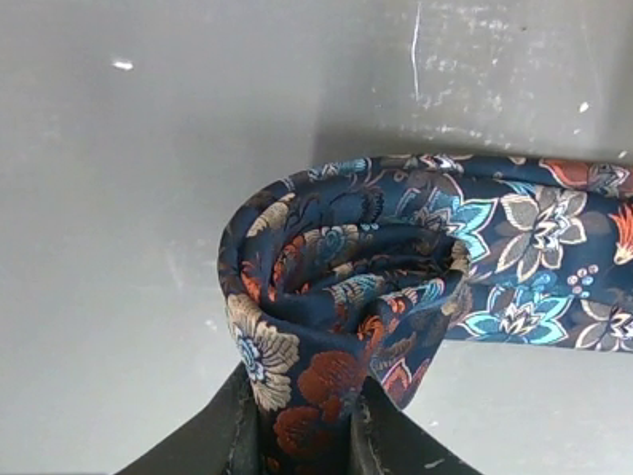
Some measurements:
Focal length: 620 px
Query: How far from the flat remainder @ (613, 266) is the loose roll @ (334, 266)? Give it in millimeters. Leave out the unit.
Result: 100
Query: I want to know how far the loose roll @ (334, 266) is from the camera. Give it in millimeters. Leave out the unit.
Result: 149
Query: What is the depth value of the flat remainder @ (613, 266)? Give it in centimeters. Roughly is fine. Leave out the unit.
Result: 20
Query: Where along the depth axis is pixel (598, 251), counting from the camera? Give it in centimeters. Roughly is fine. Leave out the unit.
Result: 19
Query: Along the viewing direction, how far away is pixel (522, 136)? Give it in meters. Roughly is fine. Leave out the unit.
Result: 0.19
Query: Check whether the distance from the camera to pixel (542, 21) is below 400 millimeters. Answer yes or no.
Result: yes
